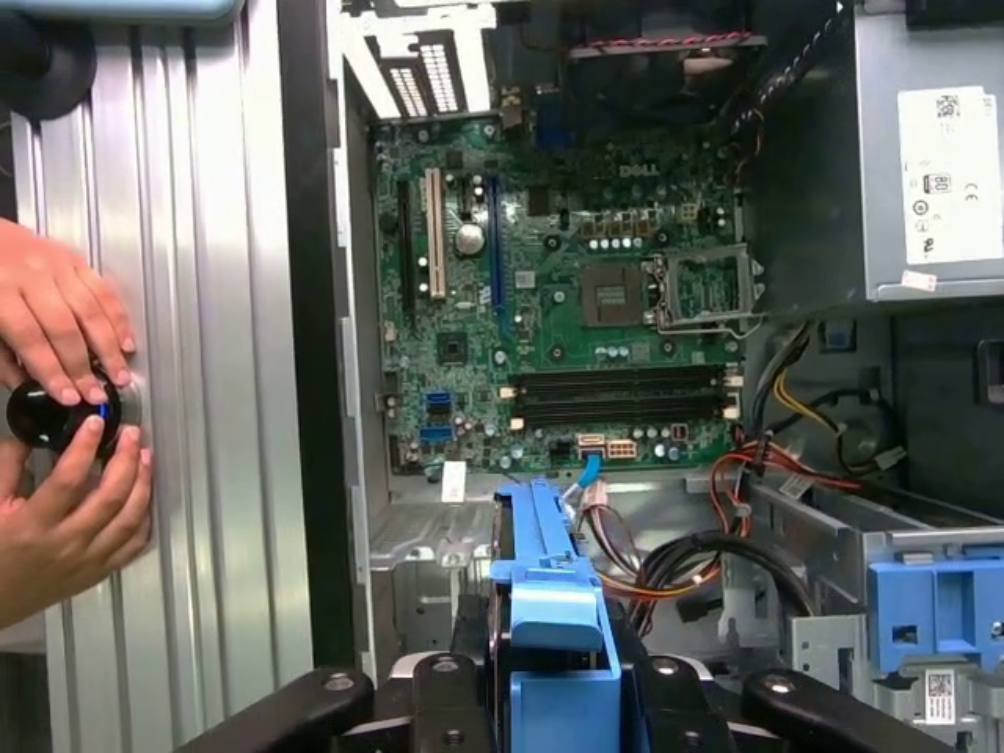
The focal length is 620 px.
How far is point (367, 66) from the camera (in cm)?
34.2
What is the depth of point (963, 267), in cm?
27.7
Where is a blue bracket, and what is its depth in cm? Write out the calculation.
Pixel: (938, 607)
Opposite edges: (935, 561), (938, 654)
Apparent size = sqrt((938 - 935)**2 + (654 - 561)**2) = 93 px
Physical size ~ 4.1 cm
Distance from the camera = focal length * physical size / apparent size = 620 * 4.1 / 93 = 27.3 cm
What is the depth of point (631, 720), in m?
0.112
